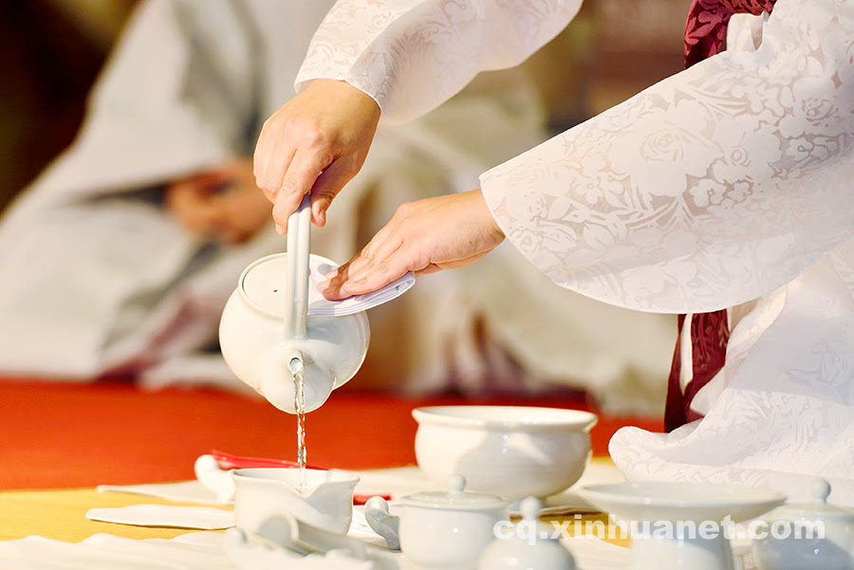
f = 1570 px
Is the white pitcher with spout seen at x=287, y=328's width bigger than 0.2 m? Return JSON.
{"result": false}
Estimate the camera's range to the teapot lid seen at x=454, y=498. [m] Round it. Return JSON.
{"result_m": 1.1}
